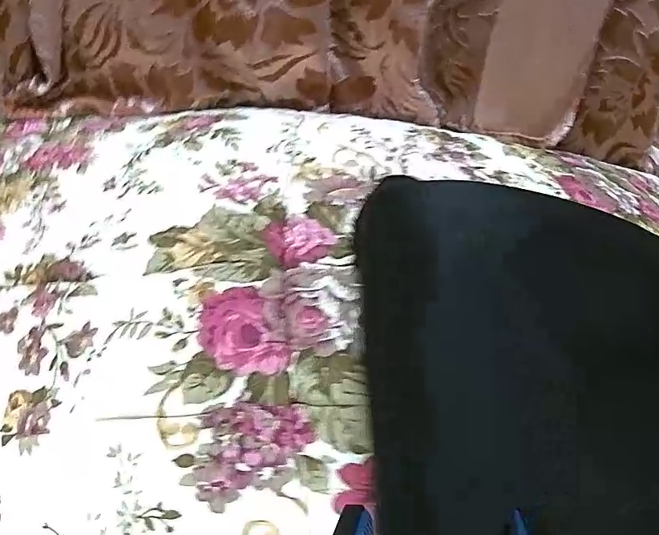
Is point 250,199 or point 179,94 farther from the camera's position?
point 179,94

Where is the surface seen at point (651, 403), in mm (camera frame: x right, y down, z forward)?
(136, 53, 170)

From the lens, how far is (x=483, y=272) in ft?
0.669

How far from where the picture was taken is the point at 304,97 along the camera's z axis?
0.519 meters

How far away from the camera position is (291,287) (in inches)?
10.65

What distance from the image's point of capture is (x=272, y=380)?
0.720 feet

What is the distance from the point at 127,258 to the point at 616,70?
0.512 m

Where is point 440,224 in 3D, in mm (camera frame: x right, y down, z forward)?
(50, -20, 224)

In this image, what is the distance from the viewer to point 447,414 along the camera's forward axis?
15.3 cm

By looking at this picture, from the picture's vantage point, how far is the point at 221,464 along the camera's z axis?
0.602ft

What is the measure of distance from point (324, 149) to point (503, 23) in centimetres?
22.2

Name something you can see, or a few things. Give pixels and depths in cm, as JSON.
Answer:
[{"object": "floral bedspread", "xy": [51, 349], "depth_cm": 22.4}]

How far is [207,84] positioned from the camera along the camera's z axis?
0.480 m

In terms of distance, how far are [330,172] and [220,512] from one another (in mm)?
275

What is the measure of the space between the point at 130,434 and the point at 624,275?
252 millimetres

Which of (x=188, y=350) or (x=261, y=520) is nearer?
(x=261, y=520)

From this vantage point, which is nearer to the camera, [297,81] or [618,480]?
[618,480]

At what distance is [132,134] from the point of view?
0.419 metres
